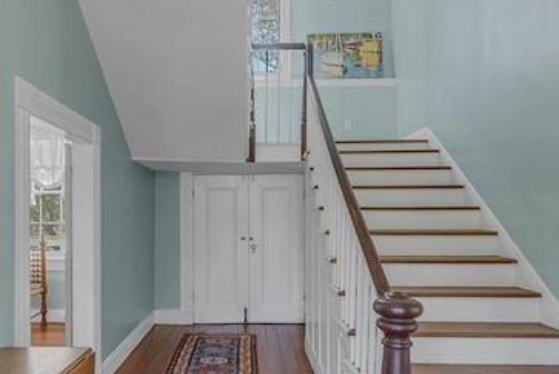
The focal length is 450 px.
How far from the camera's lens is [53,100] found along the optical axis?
231 centimetres

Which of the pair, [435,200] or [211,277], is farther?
[211,277]

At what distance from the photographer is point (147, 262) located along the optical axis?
4737mm

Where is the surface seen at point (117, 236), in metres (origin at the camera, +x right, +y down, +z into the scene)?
(-1.35, 0.41, 3.59)

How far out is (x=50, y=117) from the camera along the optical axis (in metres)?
2.29

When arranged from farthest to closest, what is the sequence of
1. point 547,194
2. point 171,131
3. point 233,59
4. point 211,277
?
point 211,277 > point 171,131 > point 233,59 > point 547,194

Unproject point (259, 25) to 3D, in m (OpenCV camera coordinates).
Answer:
(-0.30, -2.18, 6.33)

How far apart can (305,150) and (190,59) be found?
5.10 ft

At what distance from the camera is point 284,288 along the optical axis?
5.17m

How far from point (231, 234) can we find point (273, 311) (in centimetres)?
102

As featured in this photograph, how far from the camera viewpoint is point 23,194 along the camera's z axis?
197 cm

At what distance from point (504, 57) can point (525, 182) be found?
88cm

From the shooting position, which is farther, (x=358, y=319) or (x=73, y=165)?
(x=73, y=165)

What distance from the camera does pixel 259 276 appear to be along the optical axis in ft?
17.0

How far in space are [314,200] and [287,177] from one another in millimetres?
1681

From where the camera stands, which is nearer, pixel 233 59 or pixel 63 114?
pixel 63 114

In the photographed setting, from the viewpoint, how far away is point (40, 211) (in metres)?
5.07

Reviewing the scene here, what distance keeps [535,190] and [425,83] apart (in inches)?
85.7

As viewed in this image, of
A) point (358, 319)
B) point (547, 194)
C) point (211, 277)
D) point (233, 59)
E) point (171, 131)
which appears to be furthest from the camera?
point (211, 277)

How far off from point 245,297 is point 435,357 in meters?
3.06

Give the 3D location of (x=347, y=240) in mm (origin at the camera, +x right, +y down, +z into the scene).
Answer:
(356, 298, 2454)

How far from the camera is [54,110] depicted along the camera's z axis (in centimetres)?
233

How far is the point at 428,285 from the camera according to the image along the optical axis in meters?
2.91
